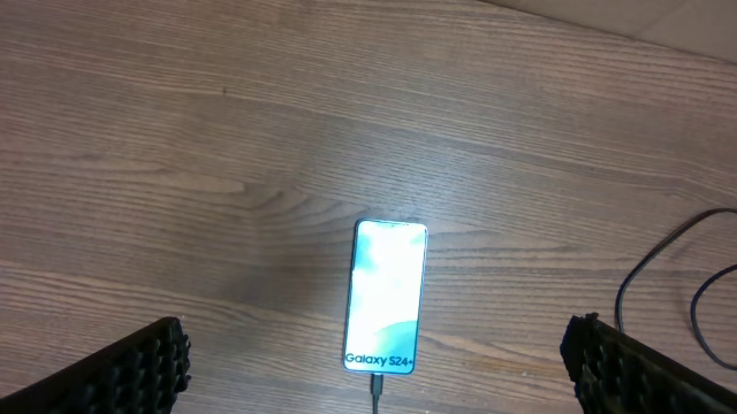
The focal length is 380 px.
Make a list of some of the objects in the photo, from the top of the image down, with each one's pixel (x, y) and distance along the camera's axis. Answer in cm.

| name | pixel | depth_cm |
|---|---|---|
| smartphone | [388, 261] | 39.2 |
| black cable | [377, 380] | 39.1 |

